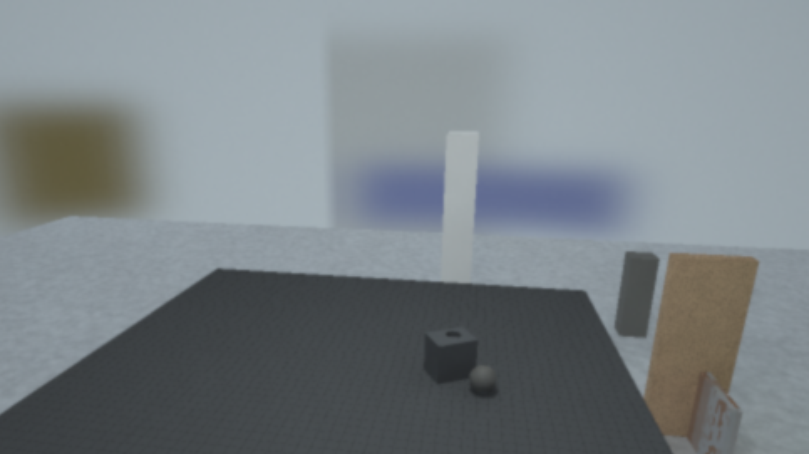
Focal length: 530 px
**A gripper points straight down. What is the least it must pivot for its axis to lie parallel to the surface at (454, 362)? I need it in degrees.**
0°

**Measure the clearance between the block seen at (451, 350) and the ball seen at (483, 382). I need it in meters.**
0.02 metres

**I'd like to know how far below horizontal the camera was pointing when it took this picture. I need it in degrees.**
14°

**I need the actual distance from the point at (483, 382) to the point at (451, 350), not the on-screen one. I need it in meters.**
0.07 metres

